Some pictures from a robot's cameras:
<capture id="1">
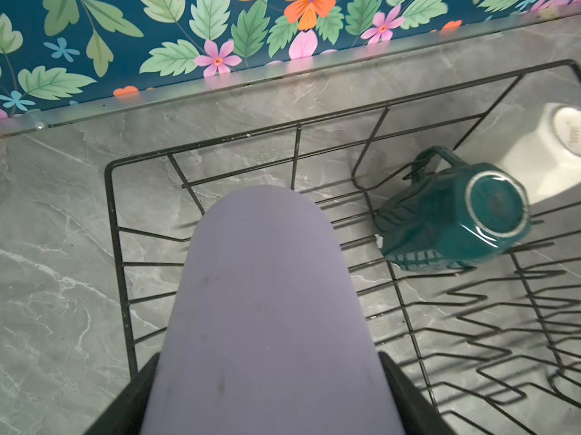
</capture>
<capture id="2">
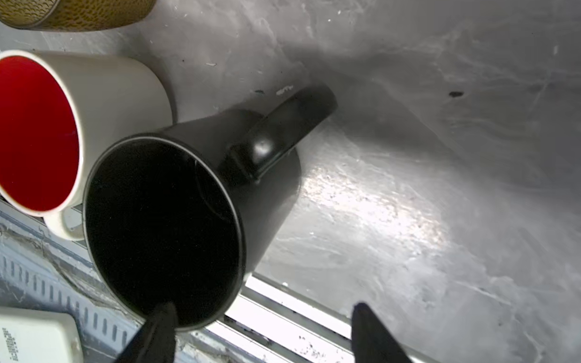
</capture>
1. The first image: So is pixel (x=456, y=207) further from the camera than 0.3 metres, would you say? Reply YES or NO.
NO.
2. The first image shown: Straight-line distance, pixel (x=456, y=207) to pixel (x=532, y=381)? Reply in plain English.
Measured point to point, pixel (x=456, y=207) and pixel (x=532, y=381) are 0.263 metres apart.
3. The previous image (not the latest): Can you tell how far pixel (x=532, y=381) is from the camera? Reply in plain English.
Pixel (x=532, y=381) appears at a camera distance of 0.323 metres.
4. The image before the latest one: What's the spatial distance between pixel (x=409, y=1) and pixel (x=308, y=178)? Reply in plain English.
Straight-line distance, pixel (x=409, y=1) to pixel (x=308, y=178): 0.270 metres.
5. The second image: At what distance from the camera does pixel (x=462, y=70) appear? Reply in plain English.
The distance between the lens and pixel (x=462, y=70) is 0.170 metres.
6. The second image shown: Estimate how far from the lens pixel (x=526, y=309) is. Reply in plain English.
Along the camera's viewing axis, pixel (x=526, y=309) is 0.200 metres out.
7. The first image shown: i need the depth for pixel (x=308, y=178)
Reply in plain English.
Measured from the camera, pixel (x=308, y=178) is 0.342 metres away.
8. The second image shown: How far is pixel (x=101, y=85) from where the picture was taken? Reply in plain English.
Pixel (x=101, y=85) has a depth from the camera of 0.158 metres.
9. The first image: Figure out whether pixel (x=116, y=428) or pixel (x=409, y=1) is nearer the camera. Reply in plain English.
From the camera's viewpoint, the closer of pixel (x=409, y=1) and pixel (x=116, y=428) is pixel (x=116, y=428).
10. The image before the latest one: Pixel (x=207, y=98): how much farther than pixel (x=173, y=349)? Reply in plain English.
The additional distance from the camera to pixel (x=207, y=98), beyond pixel (x=173, y=349), is 0.280 metres.
